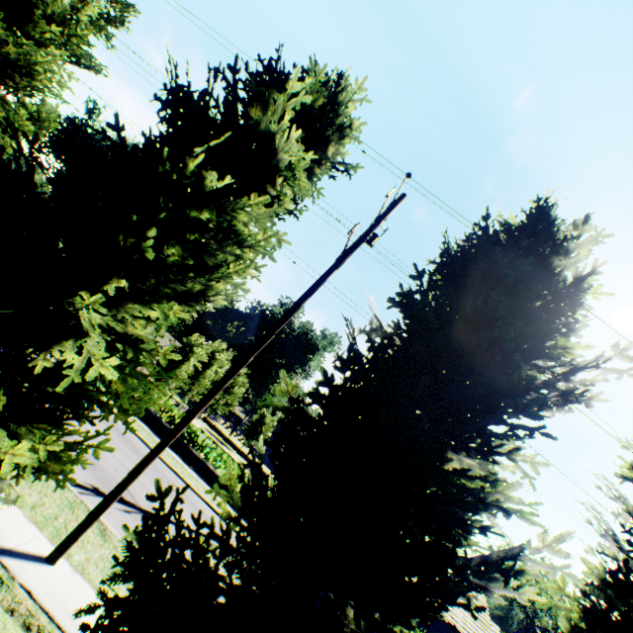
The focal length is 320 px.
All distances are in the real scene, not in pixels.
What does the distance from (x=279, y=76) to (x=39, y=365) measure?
5444 mm

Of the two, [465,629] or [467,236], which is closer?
[467,236]

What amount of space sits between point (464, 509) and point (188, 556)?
9.92m

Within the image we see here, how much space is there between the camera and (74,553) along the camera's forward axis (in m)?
6.21

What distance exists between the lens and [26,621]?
4.53m

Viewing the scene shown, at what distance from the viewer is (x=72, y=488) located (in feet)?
26.2

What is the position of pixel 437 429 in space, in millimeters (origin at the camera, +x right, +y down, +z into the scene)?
(1729, 1616, 4516)

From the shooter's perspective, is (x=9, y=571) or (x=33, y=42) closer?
(x=9, y=571)

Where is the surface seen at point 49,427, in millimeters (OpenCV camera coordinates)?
(-3402, 1420, 4039)

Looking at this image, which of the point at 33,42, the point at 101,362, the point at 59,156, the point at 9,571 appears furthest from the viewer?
the point at 59,156

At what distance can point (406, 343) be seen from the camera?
169 inches

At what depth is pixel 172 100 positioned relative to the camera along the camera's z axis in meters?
5.24

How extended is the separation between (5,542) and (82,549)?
1613mm

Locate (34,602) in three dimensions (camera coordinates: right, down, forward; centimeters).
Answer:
(-425, 431, 476)

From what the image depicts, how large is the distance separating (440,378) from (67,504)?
28.5ft

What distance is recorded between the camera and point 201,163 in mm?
4941

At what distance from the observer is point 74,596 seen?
5.40 metres

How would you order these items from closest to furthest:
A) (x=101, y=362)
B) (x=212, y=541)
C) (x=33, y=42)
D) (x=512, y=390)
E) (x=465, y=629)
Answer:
(x=101, y=362) < (x=512, y=390) < (x=33, y=42) < (x=212, y=541) < (x=465, y=629)

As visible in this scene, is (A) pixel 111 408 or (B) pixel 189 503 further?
(B) pixel 189 503

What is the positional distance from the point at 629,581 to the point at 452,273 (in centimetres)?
566

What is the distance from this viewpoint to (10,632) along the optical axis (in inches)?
169

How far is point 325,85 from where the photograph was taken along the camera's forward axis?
6562mm

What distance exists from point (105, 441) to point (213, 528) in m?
2.25
